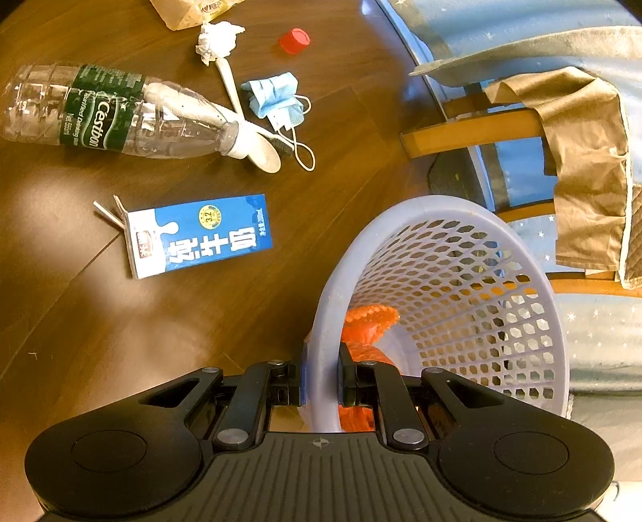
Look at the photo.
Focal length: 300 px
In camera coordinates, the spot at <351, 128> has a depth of 42 centimetres.
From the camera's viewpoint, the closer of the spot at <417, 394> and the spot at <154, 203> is the spot at <417, 394>.
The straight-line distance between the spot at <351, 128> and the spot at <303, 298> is 27 centimetres.
